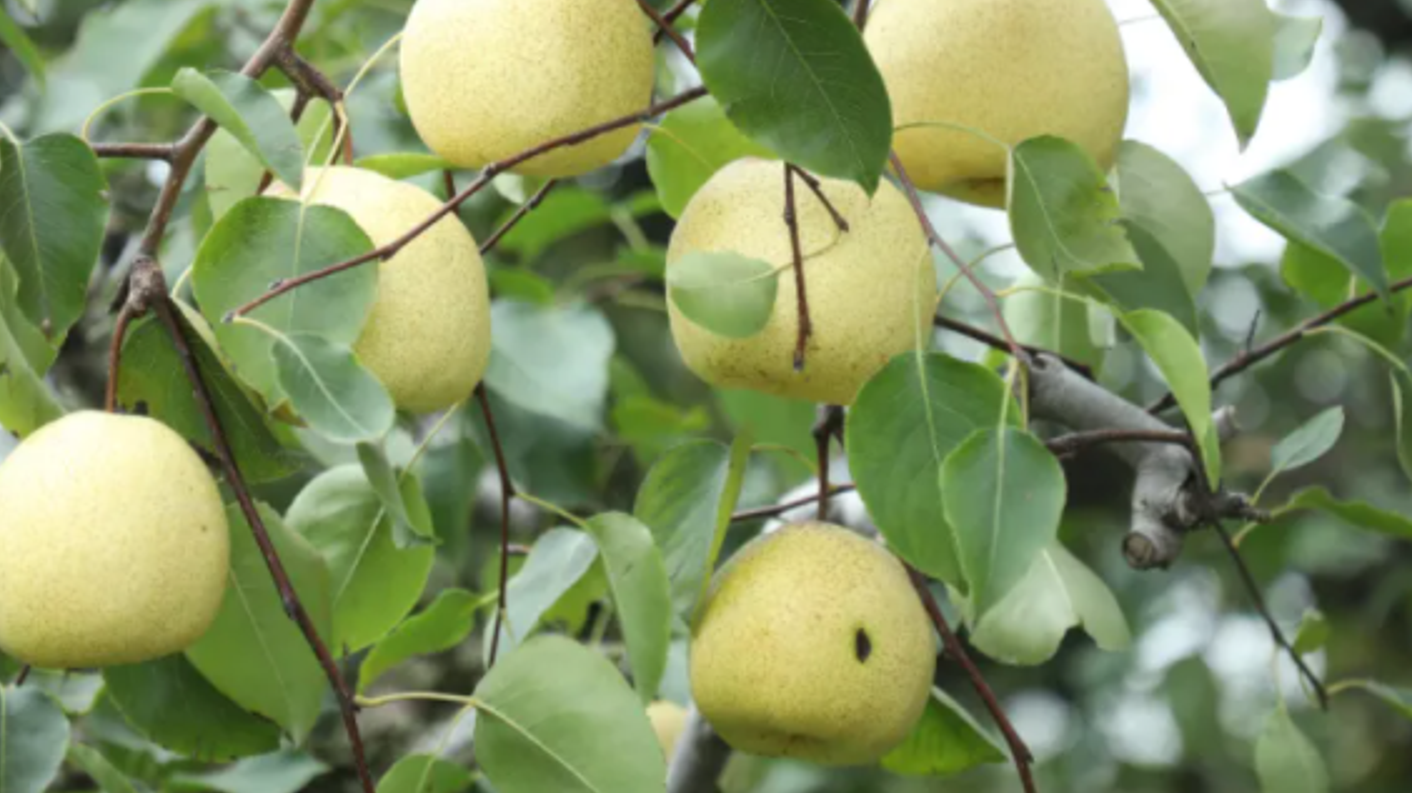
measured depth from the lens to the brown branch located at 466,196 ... 87.0 cm.
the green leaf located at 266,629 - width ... 4.7 cm.
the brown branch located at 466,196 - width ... 0.4 cm.
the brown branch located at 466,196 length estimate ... 15.5 cm.
